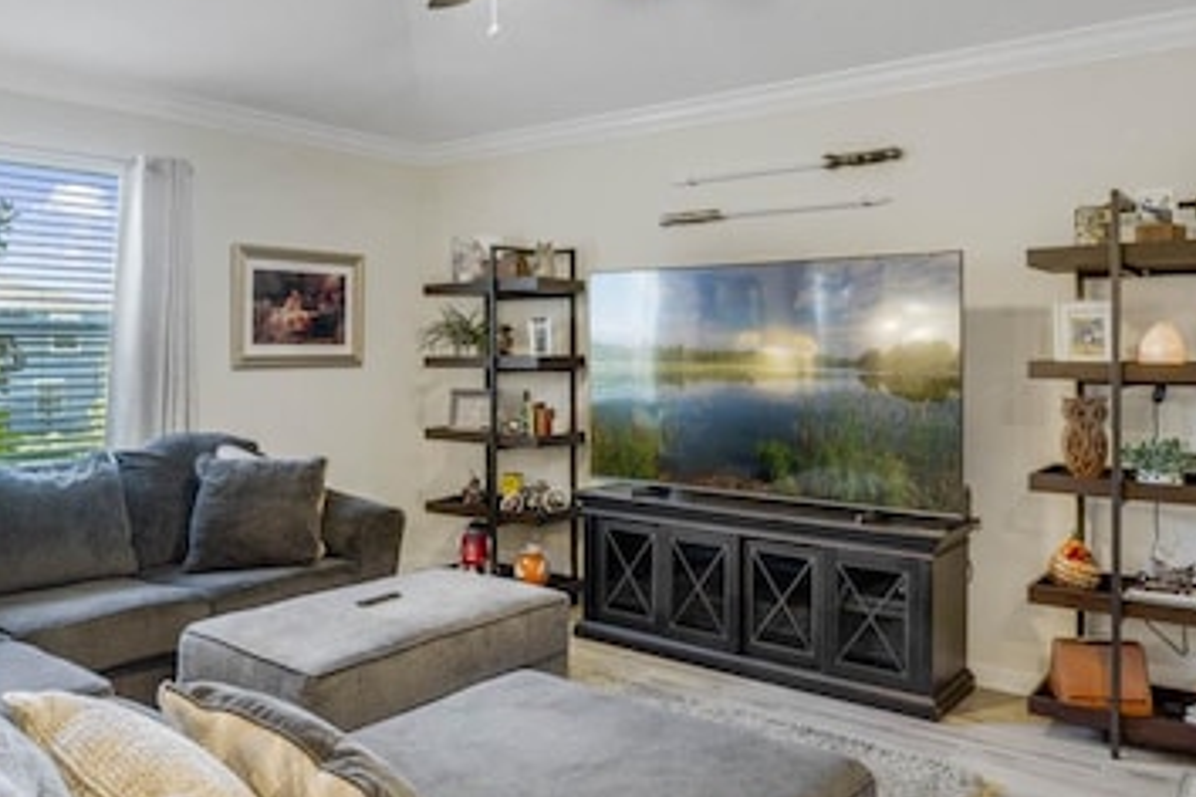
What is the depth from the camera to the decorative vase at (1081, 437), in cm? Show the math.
Edge pixels: (1085, 396), (1085, 478)
Physical span across the line of sight ≈ 28.3 cm
Span in the image = 478 − 396 = 82 px
Focal length ≈ 1020 px
Depth = focal length × physical span ÷ span in the image = 1020 × 28.3 ÷ 82 = 352.0 cm
